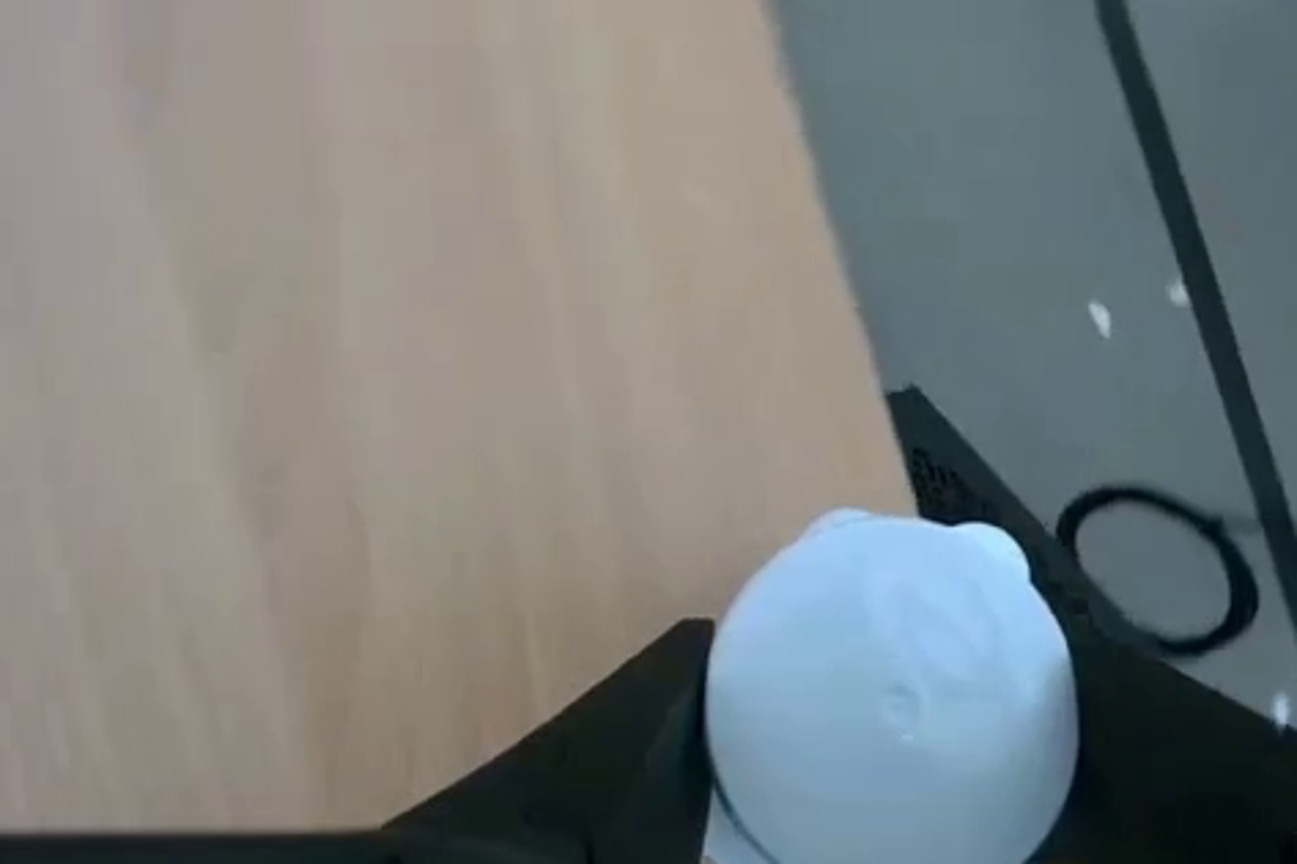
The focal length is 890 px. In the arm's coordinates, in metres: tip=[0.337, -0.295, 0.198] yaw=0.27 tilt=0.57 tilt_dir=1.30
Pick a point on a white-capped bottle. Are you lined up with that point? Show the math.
White-capped bottle: at (892, 720)
Where the gripper would land: (870, 651)
Gap right in the picture ≈ -0.009 m, ignoring height (the point only appears right of the landing spot because of the viewpoint)
Gap up in the picture ≈ -0.005 m
Picture right, in the arm's axes = (cos(yaw), sin(yaw)) = (cos(0.27), sin(0.27)) = (0.964, 0.267)
Picture up, in the arm's axes = (-sin(yaw), cos(yaw)) = (-0.267, 0.964)
Move = gap right · picture right + gap up · picture up = -0.009 · (0.964, 0.267) + (-0.005) · (-0.267, 0.964) = (-0.007, -0.007) m
Goal = tip + move = (0.337, -0.295) + (-0.007, -0.007) = (0.330, -0.302) m
Length of the move = √((-0.007)² + (-0.007)²) = 0.010 m
Lined up (within 0.02 m)? 0.010 < 0.02, so yes
